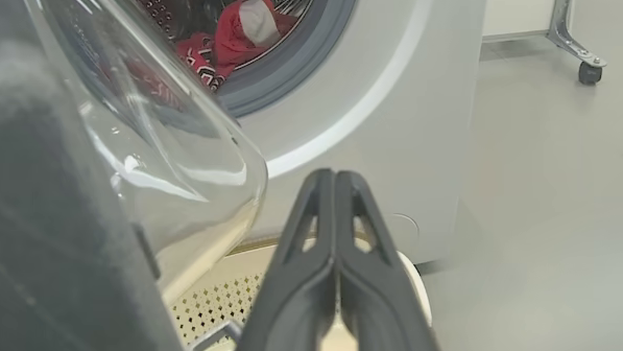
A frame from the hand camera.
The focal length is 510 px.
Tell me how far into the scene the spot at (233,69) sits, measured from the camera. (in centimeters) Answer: Approximately 53 centimeters
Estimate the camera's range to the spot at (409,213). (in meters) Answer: Approximately 0.62 meters
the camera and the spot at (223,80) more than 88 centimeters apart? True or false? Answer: False
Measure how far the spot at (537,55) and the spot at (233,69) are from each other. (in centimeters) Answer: Approximately 96 centimeters
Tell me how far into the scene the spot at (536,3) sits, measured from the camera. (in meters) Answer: Approximately 1.14 meters
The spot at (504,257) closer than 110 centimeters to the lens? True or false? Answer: True
